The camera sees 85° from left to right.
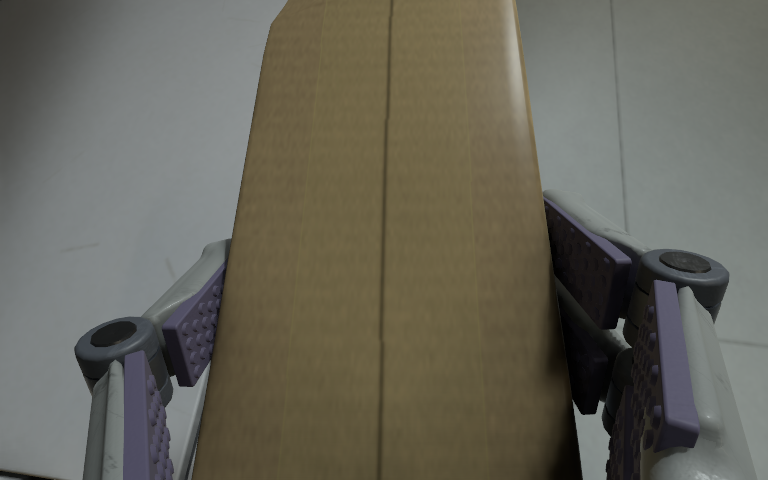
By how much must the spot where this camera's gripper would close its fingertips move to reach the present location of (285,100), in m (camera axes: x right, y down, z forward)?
(-0.033, -0.056, 0.005)

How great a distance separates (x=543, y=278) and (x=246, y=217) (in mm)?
83

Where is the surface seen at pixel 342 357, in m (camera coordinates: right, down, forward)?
(-0.010, 0.029, 0.103)

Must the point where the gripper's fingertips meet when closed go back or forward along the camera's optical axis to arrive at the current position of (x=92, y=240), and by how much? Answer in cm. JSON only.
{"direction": "forward", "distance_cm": 22.8}

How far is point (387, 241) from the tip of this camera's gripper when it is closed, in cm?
1.9

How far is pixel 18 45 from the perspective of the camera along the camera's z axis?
437 millimetres

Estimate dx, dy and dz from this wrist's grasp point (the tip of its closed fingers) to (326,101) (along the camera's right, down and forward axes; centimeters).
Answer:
(-2.0, -5.5, 0.4)

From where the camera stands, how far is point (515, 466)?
0.301 ft

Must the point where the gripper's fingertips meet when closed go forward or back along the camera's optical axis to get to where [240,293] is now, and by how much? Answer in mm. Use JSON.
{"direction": "back", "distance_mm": 19}

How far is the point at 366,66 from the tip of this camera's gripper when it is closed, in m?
0.069

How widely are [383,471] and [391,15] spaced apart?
0.465 feet

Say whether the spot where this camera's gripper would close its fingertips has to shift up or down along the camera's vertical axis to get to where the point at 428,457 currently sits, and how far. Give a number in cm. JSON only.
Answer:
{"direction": "down", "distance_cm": 3.8}

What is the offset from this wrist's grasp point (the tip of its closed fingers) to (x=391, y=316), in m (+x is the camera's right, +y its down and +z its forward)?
(0.000, 0.009, -0.023)

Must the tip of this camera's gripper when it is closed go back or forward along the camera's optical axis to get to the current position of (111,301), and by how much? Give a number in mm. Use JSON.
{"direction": "forward", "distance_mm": 209}

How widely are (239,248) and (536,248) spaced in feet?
0.265

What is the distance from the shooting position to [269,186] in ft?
0.402

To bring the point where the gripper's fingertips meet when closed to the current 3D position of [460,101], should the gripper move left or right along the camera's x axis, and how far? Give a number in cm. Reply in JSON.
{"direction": "right", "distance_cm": 2.2}

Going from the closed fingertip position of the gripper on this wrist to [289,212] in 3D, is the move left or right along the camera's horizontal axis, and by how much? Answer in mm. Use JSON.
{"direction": "left", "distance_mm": 28}

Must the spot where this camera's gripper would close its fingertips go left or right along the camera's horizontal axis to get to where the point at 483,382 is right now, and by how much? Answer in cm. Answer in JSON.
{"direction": "right", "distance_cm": 2.2}

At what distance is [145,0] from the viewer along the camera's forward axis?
453 millimetres
